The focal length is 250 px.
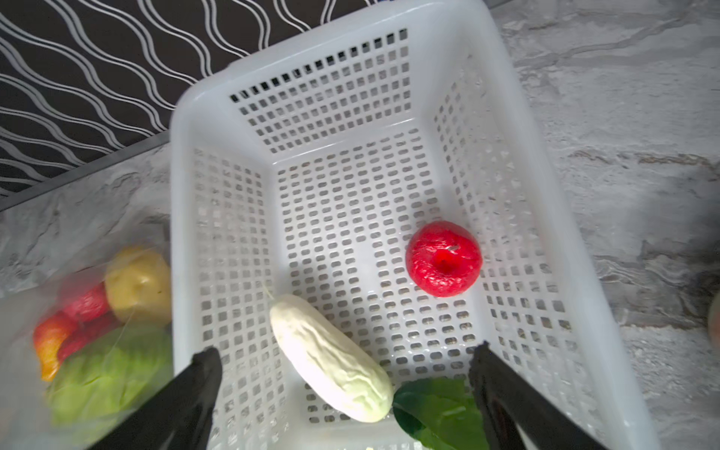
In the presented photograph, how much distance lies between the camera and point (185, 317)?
18.5cm

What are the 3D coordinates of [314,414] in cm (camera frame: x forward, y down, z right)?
(24.7, 18.1, -3.2)

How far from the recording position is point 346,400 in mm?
199

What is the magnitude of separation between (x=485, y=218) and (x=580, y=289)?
81 mm

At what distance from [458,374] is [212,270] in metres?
0.232

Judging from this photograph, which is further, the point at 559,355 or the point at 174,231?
the point at 174,231

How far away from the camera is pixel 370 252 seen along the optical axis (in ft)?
0.860

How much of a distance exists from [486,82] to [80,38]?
395mm

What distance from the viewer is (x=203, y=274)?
204 mm

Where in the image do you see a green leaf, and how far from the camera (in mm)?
(440, 413), 208 mm

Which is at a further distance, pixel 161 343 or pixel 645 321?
pixel 161 343

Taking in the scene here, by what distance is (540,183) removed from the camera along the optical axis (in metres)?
0.146

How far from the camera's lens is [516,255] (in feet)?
0.572

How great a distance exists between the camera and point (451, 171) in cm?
24.6

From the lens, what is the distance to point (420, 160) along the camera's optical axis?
10.53 inches

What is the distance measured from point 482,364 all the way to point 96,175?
529 millimetres

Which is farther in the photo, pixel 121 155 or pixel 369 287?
pixel 121 155

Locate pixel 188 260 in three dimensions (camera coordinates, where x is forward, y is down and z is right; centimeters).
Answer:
(19.6, 3.1, -12.4)
